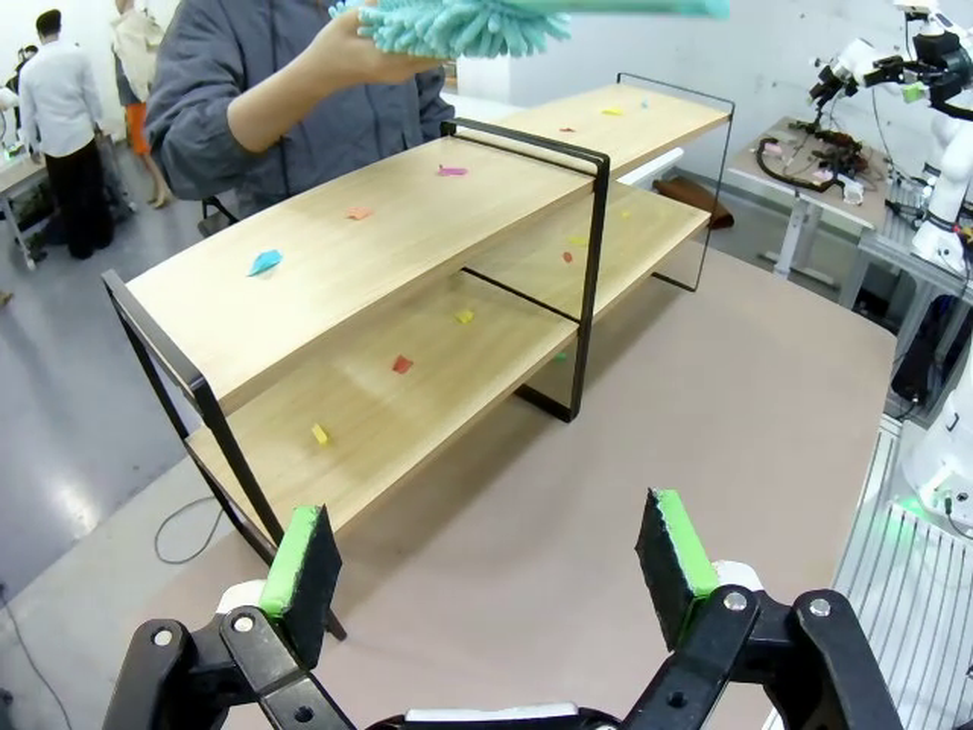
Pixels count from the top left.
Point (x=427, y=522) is 0.000 meters above the tabletop.
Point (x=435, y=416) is 0.162 meters above the tabletop.
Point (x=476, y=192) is 0.340 meters above the tabletop.
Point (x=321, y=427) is 0.163 meters above the tabletop.
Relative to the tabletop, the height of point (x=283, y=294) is 0.342 meters.
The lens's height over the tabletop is 0.543 meters.
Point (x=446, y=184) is 0.342 meters above the tabletop.
